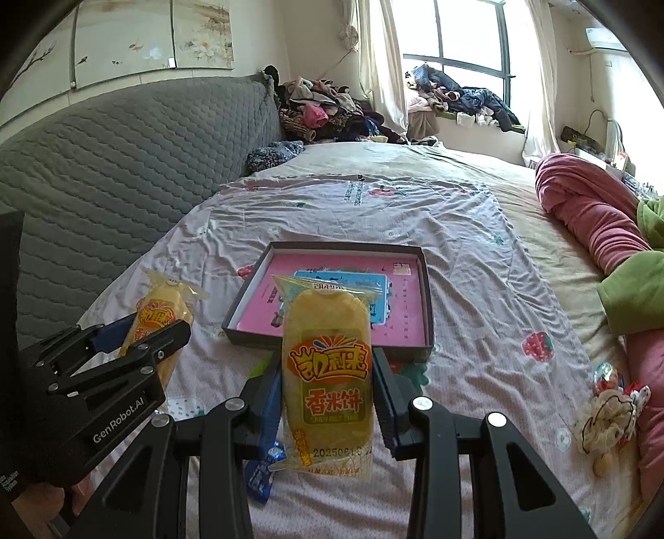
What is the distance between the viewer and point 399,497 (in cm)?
18.3

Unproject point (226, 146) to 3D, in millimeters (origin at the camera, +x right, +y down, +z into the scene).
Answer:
(-479, -664, 978)

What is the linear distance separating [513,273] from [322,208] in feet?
1.59

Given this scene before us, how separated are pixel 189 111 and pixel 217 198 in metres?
0.46

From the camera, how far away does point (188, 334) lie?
157 millimetres

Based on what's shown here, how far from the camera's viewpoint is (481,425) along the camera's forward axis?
0.06 m

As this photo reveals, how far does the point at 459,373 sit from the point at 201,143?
1.15m

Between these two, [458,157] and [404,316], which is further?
[458,157]

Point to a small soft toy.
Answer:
(608,419)

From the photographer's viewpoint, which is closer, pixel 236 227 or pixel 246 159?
pixel 236 227

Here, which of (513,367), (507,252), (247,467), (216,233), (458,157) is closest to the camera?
(247,467)

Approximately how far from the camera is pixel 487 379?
0.27 metres

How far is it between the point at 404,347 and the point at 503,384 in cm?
15.0

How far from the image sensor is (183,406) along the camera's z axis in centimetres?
27.7

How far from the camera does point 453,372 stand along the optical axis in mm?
291

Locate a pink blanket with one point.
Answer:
[589,207]

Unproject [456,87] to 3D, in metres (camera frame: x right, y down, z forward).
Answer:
(1.380, -2.204, 1.850)

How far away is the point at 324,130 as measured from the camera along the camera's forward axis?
1532mm

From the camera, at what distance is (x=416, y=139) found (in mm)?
2030
